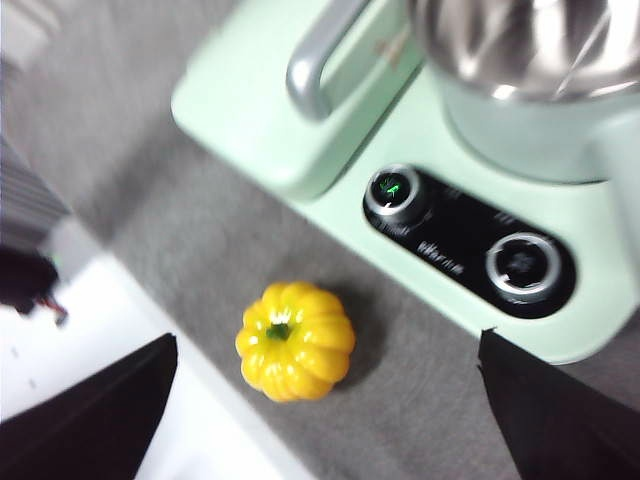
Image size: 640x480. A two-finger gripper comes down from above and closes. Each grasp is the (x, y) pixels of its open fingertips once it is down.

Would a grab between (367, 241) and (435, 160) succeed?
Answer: No

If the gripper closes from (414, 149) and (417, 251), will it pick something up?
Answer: No

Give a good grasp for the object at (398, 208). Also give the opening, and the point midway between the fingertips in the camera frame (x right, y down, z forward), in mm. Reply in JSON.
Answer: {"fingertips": [[384, 157], [420, 245]], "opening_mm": 68, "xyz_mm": [46, -25, 285]}

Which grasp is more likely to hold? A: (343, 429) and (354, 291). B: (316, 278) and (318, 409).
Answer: B

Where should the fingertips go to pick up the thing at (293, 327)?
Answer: [[283, 407], [318, 281]]

